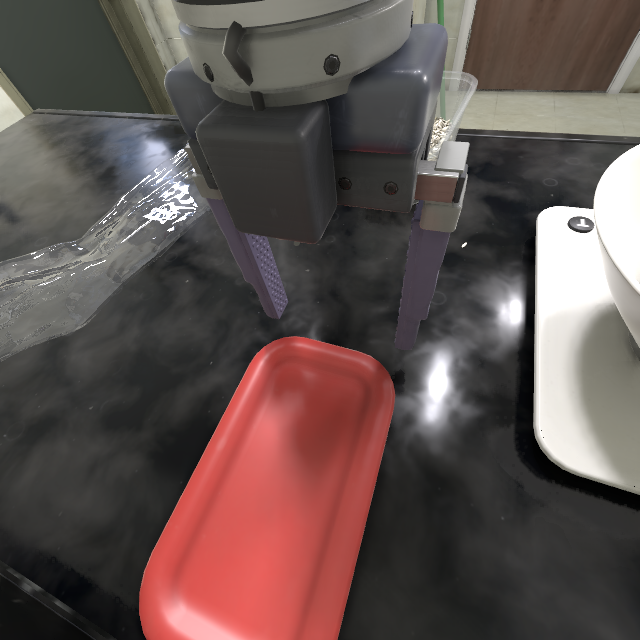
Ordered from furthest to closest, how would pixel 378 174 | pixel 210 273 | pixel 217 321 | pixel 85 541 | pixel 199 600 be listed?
pixel 210 273 > pixel 217 321 > pixel 85 541 > pixel 199 600 > pixel 378 174

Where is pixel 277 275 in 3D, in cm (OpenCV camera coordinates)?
(-2.8, -2.9, 20.7)

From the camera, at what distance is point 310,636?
0.445 ft

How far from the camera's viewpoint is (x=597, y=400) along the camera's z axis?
0.597 ft

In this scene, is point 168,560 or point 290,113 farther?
point 168,560

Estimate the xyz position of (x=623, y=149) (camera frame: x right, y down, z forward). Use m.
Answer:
(0.315, -0.177, 0.331)

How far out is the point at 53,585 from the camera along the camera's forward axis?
0.180m

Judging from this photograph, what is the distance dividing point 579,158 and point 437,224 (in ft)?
1.122

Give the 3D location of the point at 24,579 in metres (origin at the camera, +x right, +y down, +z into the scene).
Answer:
(-0.168, 0.148, 0.181)

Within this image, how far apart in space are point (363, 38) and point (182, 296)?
0.856ft

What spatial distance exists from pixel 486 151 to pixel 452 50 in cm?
212.8

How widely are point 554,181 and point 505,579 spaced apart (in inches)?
13.40

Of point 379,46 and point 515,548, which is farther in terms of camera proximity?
point 515,548

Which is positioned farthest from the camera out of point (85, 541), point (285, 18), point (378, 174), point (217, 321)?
point (217, 321)

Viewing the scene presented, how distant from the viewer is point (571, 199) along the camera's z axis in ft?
0.983

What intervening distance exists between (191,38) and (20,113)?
145.8cm

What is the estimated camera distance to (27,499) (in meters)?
0.208

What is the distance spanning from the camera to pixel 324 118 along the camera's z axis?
8.4 cm

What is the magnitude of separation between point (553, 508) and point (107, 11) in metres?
2.047

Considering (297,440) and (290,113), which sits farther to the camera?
(297,440)

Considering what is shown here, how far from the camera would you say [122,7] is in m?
1.306

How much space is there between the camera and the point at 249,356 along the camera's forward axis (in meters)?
0.247

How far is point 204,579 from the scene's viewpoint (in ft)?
0.506
